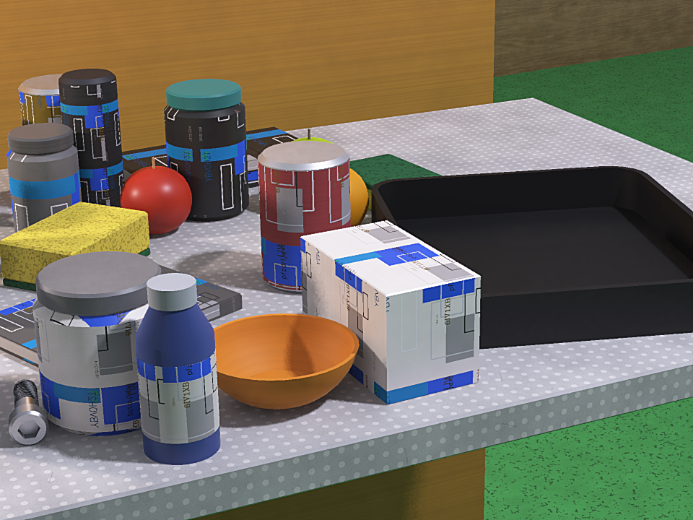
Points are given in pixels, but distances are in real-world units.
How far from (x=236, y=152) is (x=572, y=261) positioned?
0.329m

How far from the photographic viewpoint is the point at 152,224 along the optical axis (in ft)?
4.062

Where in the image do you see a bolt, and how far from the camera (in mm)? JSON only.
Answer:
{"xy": [27, 415], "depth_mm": 878}

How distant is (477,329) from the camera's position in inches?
37.29

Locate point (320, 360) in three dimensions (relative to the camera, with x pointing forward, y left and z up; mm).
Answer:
(973, 18, -70)

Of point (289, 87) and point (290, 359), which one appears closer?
point (290, 359)

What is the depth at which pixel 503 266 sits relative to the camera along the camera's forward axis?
1163 mm

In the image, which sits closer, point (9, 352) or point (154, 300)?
point (154, 300)

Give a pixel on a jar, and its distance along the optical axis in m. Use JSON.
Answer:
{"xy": [92, 339], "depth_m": 0.867}

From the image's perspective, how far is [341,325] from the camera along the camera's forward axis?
969 millimetres

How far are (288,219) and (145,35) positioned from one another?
587 millimetres

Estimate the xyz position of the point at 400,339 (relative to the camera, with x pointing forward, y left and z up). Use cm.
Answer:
(92.0, -3.6, -5.3)

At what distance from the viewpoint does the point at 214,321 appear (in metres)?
1.071

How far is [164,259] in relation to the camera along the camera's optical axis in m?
1.201

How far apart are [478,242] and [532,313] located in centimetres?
21.7

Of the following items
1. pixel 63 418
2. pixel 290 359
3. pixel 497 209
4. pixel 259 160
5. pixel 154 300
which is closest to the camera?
pixel 154 300

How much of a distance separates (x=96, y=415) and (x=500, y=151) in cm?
72.5

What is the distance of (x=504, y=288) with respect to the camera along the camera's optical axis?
3.665ft

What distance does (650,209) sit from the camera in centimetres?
125.5
